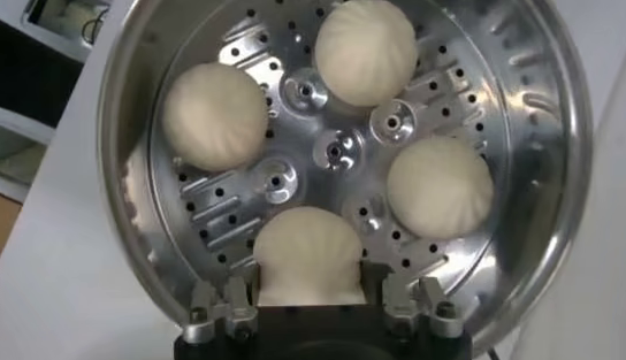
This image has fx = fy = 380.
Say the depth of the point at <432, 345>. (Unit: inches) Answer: About 5.4 inches
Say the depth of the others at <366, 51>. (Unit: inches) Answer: About 10.2 inches
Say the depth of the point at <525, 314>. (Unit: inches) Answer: About 8.9 inches
